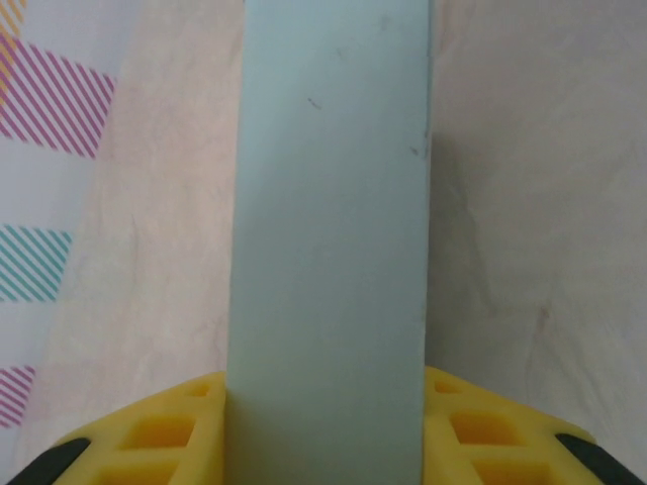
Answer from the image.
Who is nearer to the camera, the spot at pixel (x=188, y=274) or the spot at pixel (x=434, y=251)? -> The spot at pixel (x=434, y=251).
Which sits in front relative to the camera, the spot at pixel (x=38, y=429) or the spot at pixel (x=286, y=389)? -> The spot at pixel (x=286, y=389).
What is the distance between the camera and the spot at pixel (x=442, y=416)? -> Approximately 2.7 inches.
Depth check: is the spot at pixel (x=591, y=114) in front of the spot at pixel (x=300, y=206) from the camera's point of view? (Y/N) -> N.
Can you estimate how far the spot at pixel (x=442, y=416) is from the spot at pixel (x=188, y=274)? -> Approximately 9.4 inches.
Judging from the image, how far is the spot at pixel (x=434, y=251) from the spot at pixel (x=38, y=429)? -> Approximately 19.4 inches.
